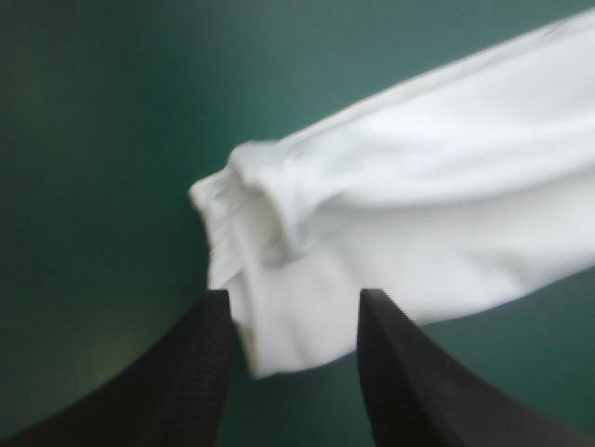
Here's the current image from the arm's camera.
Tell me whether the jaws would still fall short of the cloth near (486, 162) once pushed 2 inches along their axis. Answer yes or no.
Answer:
yes
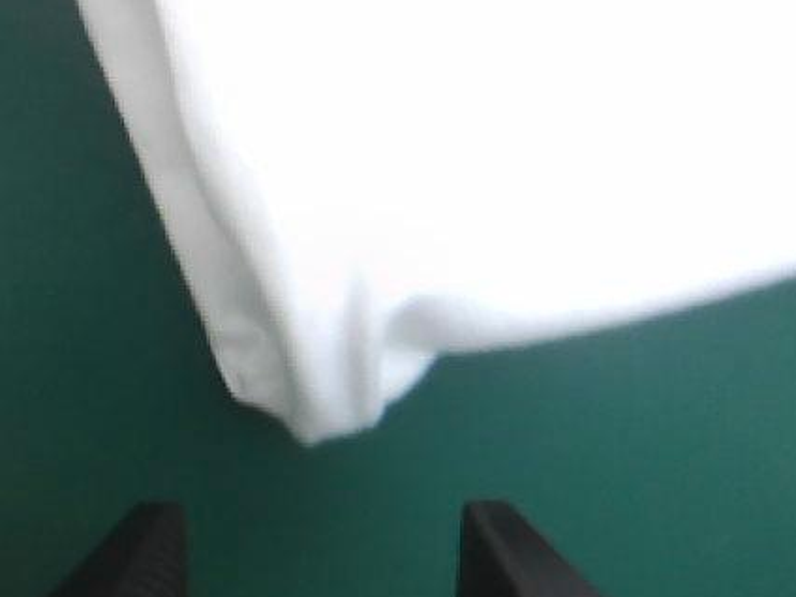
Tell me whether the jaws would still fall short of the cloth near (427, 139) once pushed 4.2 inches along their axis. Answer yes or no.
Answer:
no
